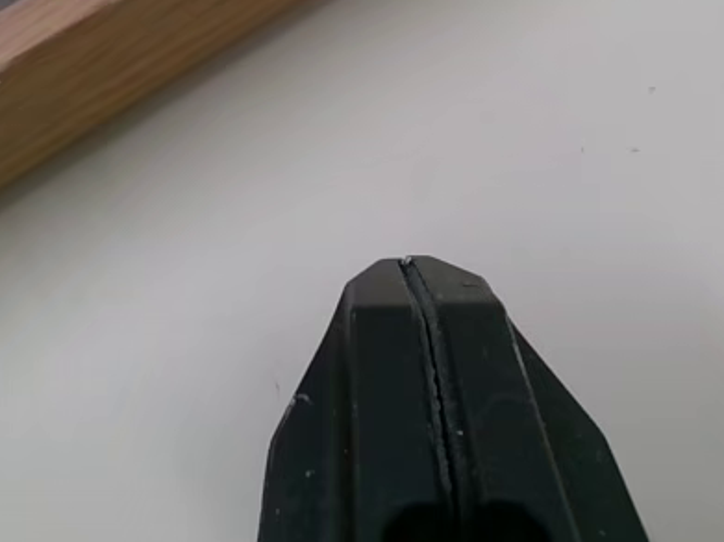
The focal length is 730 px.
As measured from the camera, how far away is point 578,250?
0.114 m

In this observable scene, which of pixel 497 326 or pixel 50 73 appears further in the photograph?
pixel 50 73

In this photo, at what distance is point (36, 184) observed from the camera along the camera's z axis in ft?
0.394

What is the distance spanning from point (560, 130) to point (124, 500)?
0.291 ft

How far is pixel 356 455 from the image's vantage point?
62 millimetres

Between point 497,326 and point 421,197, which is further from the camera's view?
point 421,197

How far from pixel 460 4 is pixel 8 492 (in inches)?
4.31

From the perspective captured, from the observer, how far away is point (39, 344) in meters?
0.111

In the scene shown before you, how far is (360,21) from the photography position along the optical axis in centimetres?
13.1

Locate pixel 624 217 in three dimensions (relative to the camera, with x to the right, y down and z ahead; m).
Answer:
(0.041, -0.009, 0.116)

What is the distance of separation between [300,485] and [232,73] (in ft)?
0.278

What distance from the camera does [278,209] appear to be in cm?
11.8

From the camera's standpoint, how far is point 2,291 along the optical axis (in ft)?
0.374

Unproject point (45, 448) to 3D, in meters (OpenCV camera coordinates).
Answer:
(-0.046, 0.026, 0.106)

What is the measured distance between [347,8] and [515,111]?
0.122 ft

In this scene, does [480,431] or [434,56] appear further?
[434,56]

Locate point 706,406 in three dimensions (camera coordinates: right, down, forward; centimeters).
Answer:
(4.7, 1.8, 10.3)

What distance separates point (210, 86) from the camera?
0.414ft

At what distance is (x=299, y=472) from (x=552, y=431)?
0.023m

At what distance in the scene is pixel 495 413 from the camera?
0.066 meters

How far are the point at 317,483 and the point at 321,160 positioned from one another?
0.069 metres
